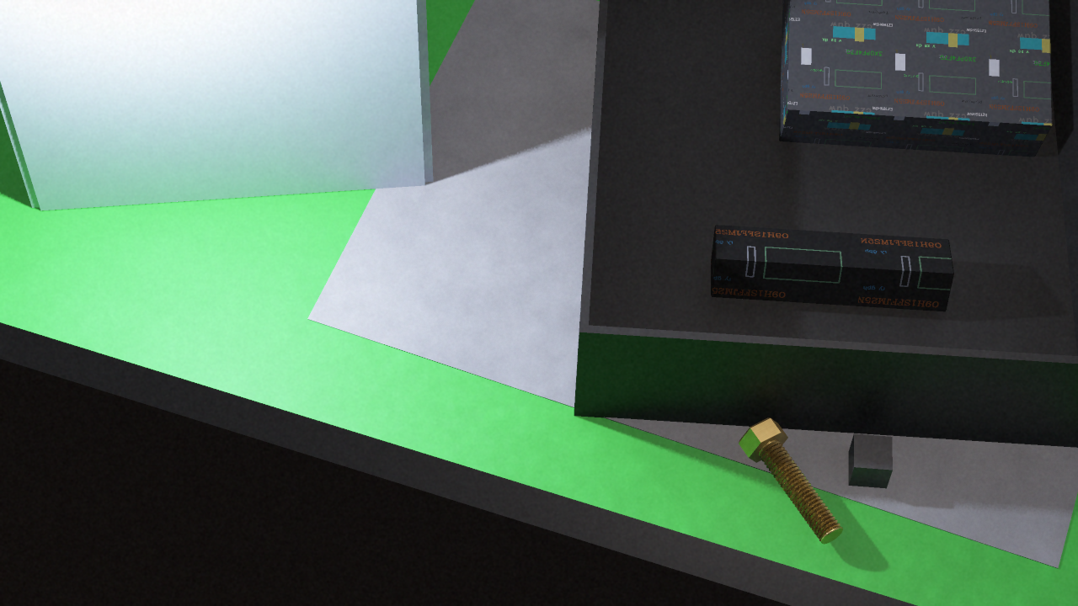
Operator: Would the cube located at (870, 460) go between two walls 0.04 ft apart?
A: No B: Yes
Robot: A
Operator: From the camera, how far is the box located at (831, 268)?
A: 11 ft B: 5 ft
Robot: B
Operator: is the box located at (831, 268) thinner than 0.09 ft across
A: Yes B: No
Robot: B
